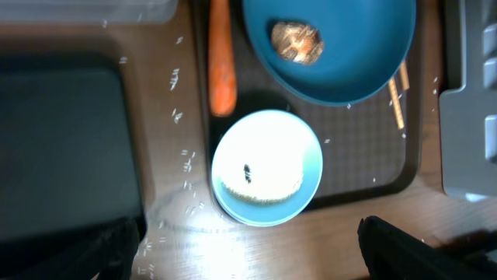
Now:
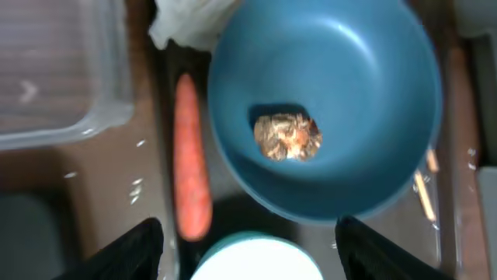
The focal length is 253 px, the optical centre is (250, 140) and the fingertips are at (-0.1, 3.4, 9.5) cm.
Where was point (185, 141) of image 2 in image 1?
[219, 36]
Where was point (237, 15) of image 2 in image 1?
out of view
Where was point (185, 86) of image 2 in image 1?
out of view
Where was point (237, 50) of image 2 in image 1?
out of view
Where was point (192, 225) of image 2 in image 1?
[222, 102]
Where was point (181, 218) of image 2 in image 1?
[213, 97]
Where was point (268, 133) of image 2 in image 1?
[283, 34]
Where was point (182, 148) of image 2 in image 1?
[216, 41]
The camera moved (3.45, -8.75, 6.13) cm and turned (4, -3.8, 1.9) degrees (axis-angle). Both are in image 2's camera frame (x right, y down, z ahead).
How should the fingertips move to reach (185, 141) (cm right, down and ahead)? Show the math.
Same point in image 1: (219, 36)
Lens distortion: small
Corrected for the turn = (219, 36) rotated by (-4, 3.8, -1.9) degrees = (233, 57)
Disparity in y = 57 - 141 = -84 px
Pixels from centre = 57 - 140 = -83 px
Depth = (focal length * move down - pixels from centre * move ahead) / disparity = (253 * (-8.75) - (-83) * 6.13) / (-84) = (-2213.75 - (-508.79)) / (-84) = -1704.96 / (-84) = 20.3 cm
Right of the camera = (x - centre x) * depth / focal length = (185 - 250) * 20.3 / 253 = -5.2 cm
Down from the camera = (y - centre y) * depth / focal length = (141 - 140) * 20.3 / 253 = 0.1 cm
From the fingertips = (right, down, depth) - fingertips = (-5.2, 0.1, 20.3) - (-0.1, 3.4, 9.5) = (-5.1, -3.3, 10.8) cm
Between the fingers? no
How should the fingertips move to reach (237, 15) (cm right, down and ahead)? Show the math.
Same point in image 1: out of view, so can't triangulate
Estimated depth: about 18.8 cm
Right of the camera = (x - centre x) * depth / focal length = (237 - 250) * 18.8 / 253 = -1.0 cm
Down from the camera = (y - centre y) * depth / focal length = (15 - 140) * 18.8 / 253 = -9.3 cm
From the fingertips = (right, down, depth) - fingertips = (-1.0, -9.3, 18.8) - (-0.1, 3.4, 9.5) = (-0.9, -12.7, 9.3) cm
Between the fingers? no
